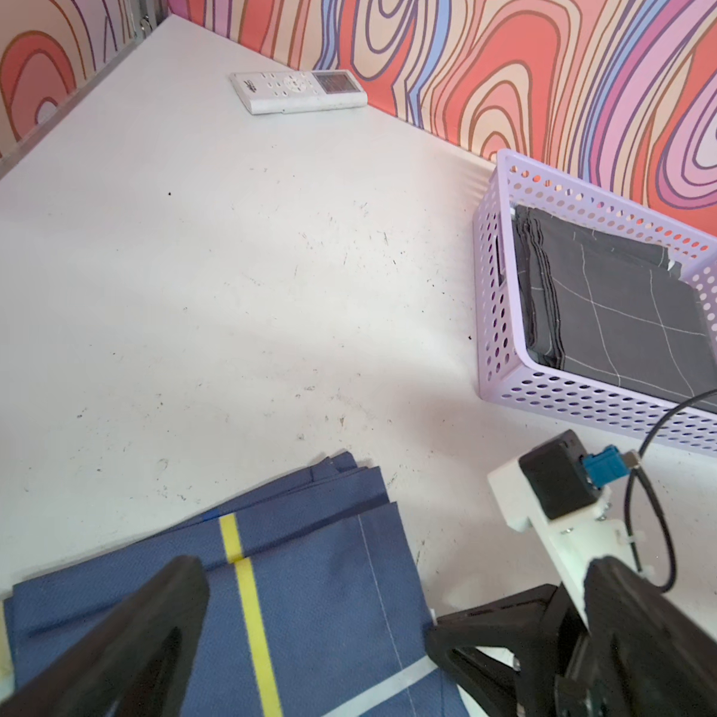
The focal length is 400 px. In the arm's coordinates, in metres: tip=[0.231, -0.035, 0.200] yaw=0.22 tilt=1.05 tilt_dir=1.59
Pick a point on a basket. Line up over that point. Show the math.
Basket: at (521, 384)
Going straight down, the gripper lands at: (289, 602)
Gap right in the picture ~ 0.164 m
Gap up in the picture ~ 0.146 m
Picture right, in the arm's axes = (cos(yaw), sin(yaw)) = (cos(0.22), sin(0.22)) = (0.976, 0.218)
Picture up, in the arm's axes = (-sin(yaw), cos(yaw)) = (-0.218, 0.976)
Move = gap right * picture right + gap up * picture up = 0.164 * (0.976, 0.218) + 0.146 * (-0.218, 0.976) = (0.128, 0.178) m
Goal = tip + move = (0.231, -0.035) + (0.128, 0.178) = (0.359, 0.143) m
Length of the move = sqrt(0.128**2 + 0.178**2) = 0.219 m
Lined up before the move (within 0.02 m)? 0.219 >= 0.02, so no
